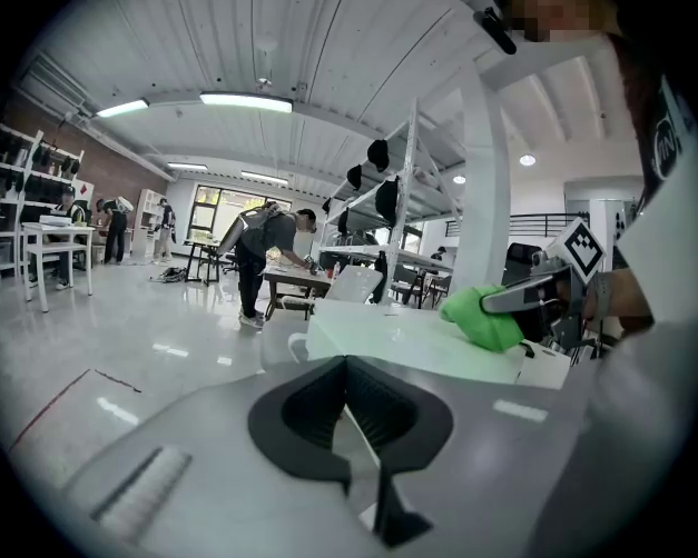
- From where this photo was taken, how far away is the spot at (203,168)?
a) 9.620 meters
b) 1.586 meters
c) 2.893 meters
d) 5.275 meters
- c) 2.893 meters
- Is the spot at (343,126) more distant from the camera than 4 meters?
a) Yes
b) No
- b) No
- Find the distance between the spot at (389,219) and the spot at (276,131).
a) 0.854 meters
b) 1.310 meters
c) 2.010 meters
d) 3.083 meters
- d) 3.083 meters
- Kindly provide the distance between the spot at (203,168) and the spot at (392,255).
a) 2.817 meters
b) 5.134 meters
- b) 5.134 meters
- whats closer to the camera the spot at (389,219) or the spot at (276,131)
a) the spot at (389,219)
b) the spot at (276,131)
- a) the spot at (389,219)
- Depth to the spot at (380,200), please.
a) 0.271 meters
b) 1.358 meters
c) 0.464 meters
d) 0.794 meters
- d) 0.794 meters
